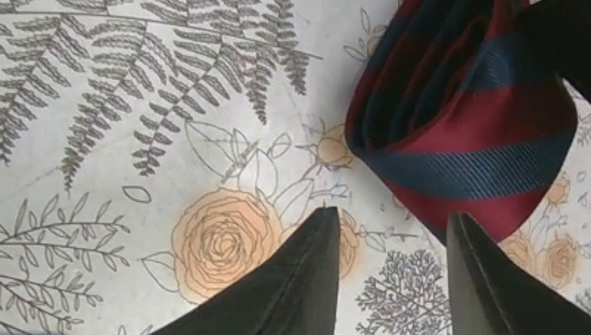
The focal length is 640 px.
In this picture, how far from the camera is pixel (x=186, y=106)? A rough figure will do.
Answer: approximately 22 centimeters
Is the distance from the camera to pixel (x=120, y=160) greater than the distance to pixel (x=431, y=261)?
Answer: no
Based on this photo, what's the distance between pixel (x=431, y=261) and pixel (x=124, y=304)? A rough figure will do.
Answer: approximately 13 centimeters
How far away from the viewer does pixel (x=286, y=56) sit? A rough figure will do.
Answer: approximately 23 centimeters
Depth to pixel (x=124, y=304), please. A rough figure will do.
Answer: approximately 21 centimeters
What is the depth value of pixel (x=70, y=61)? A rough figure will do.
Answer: approximately 20 centimeters
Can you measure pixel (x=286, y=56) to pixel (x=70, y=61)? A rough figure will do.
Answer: approximately 7 centimeters
